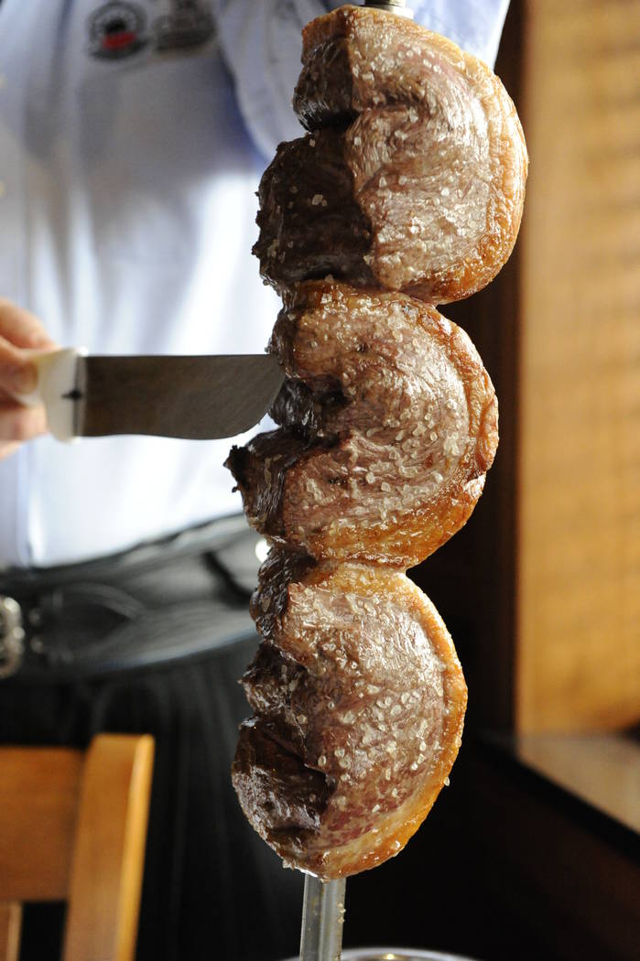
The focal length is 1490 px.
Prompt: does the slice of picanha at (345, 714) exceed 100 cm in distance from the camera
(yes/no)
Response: No.

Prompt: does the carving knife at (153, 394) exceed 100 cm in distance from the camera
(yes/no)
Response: No.

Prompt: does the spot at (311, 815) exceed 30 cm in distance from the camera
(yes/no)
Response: Yes.

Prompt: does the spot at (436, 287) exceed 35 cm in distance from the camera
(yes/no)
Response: Yes.

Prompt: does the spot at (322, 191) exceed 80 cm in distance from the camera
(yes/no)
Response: No.

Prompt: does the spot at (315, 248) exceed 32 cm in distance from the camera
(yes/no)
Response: Yes.

